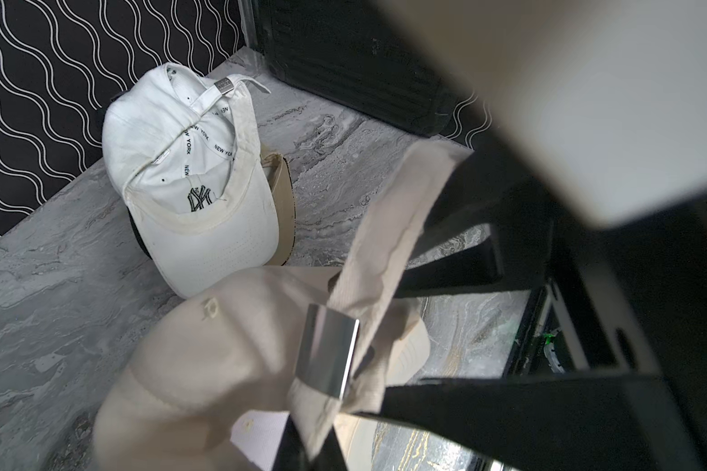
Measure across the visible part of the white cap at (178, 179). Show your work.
Physical span ≈ 16.5 cm
Opposite edges: (114, 185), (263, 173)
Apparent span = √((263 − 114)² + (185 − 173)²) = 149 px
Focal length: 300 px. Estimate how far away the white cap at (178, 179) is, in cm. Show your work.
Distance from the camera = focal length × physical span ÷ apparent span = 300 × 16.5 ÷ 149 = 33.2 cm
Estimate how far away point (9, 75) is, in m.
0.41
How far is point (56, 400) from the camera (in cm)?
36.4
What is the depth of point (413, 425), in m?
0.09
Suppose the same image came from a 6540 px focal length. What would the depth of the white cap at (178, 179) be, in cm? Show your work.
Distance from the camera = focal length × physical span ÷ apparent span = 6540 × 16.5 ÷ 149 = 724.2 cm
